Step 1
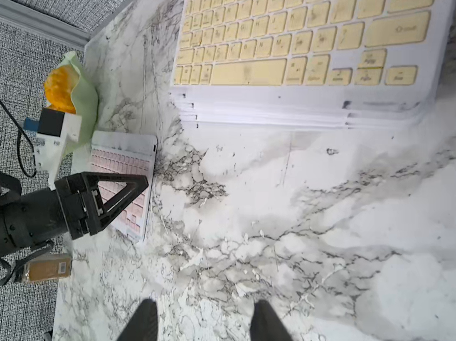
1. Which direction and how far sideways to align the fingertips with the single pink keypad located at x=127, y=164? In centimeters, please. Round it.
left 13 centimeters
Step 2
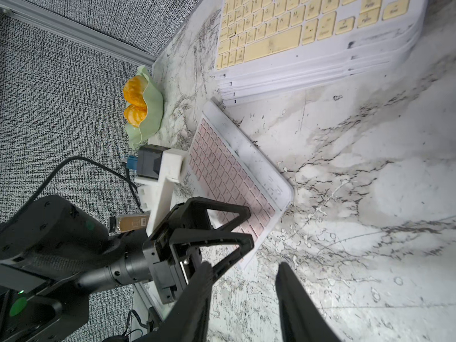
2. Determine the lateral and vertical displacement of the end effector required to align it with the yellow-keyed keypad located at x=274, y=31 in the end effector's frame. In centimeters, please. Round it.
right 3 centimeters, then up 12 centimeters
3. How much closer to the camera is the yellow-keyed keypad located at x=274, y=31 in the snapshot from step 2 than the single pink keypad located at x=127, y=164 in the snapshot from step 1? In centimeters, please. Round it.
26 centimeters
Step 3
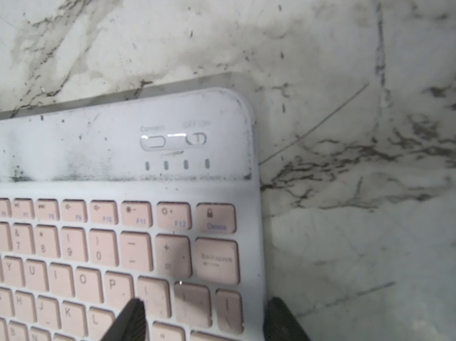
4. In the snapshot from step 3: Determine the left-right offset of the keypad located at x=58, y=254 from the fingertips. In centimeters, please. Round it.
left 7 centimeters
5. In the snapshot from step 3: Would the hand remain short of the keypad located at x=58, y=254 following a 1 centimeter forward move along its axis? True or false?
true
